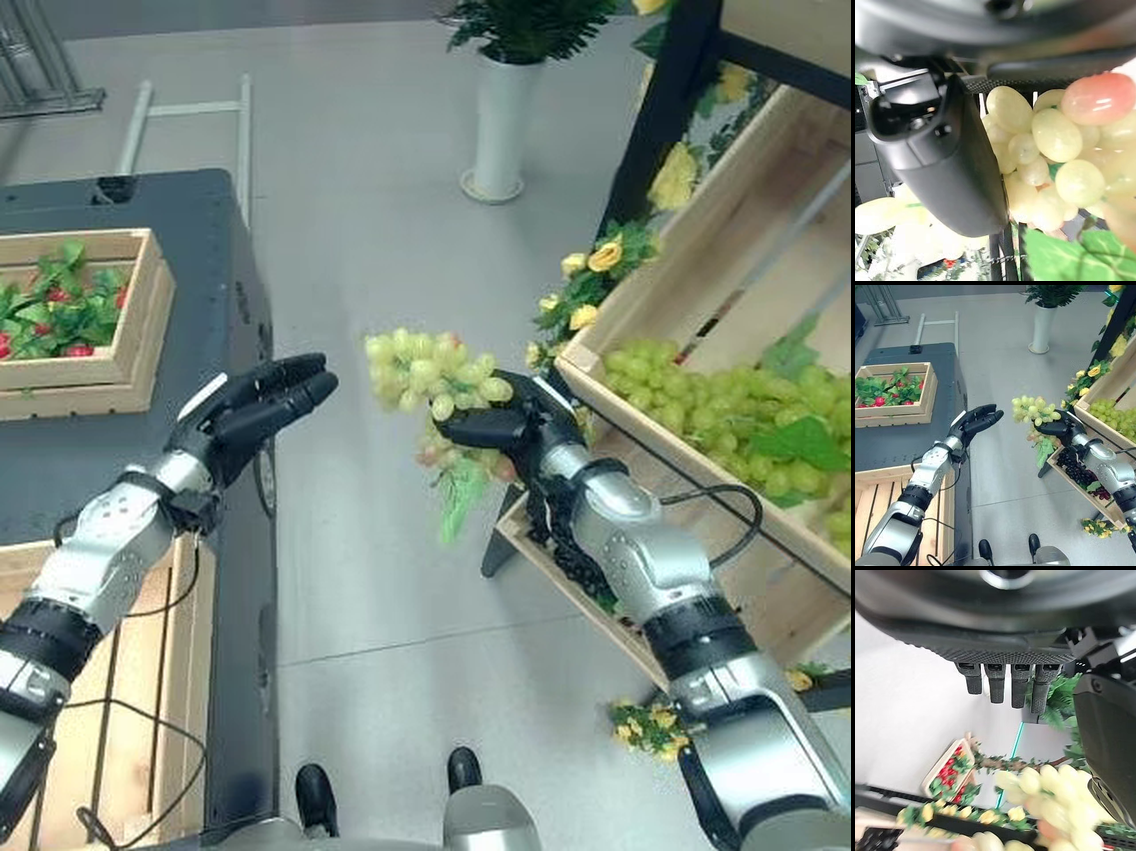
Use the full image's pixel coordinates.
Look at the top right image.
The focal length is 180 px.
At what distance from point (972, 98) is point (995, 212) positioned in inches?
2.00

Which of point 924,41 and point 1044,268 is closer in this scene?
point 924,41

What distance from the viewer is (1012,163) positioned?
9.5cm

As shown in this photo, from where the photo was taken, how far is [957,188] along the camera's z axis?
0.06 metres

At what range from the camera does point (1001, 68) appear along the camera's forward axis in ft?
0.18

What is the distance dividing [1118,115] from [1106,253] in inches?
2.86

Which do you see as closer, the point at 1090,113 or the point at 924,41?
the point at 924,41

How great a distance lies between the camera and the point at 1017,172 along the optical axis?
0.323ft

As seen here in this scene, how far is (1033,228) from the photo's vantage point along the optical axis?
109 millimetres

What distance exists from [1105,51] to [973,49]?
3.6 centimetres

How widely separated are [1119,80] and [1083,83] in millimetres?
13

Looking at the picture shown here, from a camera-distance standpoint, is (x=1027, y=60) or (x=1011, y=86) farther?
(x=1011, y=86)

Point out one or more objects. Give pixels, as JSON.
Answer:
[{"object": "grapes", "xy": [1064, 152]}]

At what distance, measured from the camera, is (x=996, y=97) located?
89 millimetres

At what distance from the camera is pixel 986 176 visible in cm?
6.7

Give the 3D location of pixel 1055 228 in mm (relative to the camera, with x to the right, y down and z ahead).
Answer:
(34, 51, 99)

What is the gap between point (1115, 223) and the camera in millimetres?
87

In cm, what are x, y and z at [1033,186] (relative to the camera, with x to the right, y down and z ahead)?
(2.2, 2.6, 9.8)
